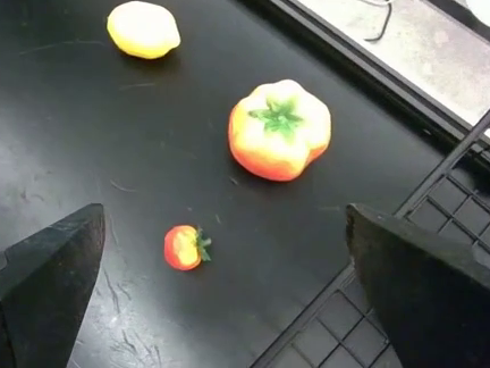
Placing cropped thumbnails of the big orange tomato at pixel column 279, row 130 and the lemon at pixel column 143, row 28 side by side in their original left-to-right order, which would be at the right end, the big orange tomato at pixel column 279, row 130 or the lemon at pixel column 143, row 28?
The big orange tomato.
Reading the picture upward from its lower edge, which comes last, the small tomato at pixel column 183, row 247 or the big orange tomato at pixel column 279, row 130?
The big orange tomato.
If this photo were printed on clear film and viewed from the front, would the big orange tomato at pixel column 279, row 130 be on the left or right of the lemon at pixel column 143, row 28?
Right.
